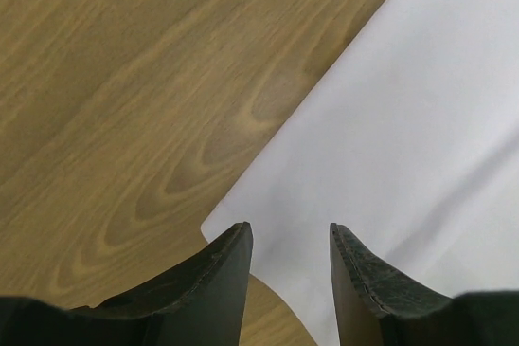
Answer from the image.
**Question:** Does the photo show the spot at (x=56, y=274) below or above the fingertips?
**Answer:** below

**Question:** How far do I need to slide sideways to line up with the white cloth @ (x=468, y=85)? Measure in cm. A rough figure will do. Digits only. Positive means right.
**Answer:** +8

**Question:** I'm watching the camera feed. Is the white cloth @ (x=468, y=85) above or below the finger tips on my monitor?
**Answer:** above

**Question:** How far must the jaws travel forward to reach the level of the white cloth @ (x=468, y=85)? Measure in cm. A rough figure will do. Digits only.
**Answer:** 7

